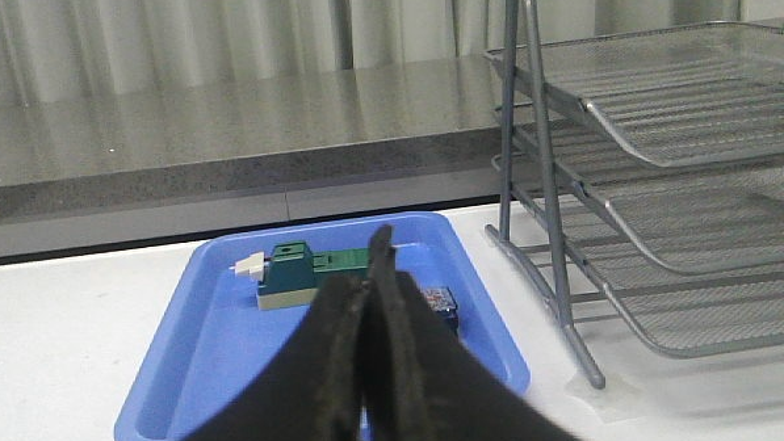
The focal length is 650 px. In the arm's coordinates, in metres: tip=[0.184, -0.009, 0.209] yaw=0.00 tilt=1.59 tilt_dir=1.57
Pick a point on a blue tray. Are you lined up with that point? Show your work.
Blue tray: at (216, 340)
Where the gripper would land if it went straight down: below the picture
Error right in the picture ≈ -0.119 m
Error up in the picture ≈ 0.349 m
Picture right, in the arm's axes = (cos(yaw), sin(yaw)) = (cos(0.00), sin(0.00)) = (1.000, 0.000)
Picture up, in the arm's axes = (-sin(yaw), cos(yaw)) = (0.000, 1.000)
Move = error right · picture right + error up · picture up = -0.119 · (1.000, 0.000) + 0.349 · (0.000, 1.000) = (-0.119, 0.349) m
Target = tip + move = (0.184, -0.009) + (-0.119, 0.349) = (0.065, 0.340) m
Distance to move = √((-0.119)² + 0.349²) = 0.369 m
Lined up (within 0.02 m)? 0.369 ≥ 0.02, so no
